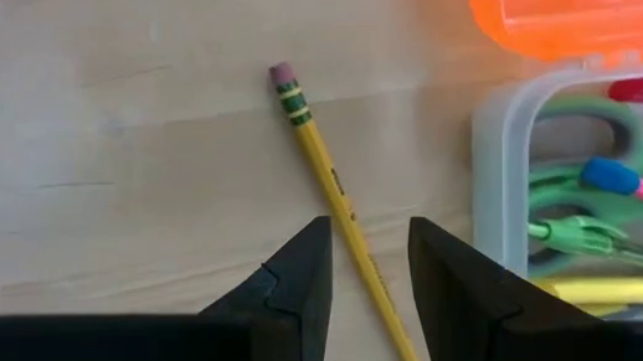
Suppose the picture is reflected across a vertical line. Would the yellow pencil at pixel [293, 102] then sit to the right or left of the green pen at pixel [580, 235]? right
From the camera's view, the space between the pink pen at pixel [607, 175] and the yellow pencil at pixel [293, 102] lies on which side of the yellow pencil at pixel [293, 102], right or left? right
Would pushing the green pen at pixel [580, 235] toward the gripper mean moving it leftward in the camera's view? yes
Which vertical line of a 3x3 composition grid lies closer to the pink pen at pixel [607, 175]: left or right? right
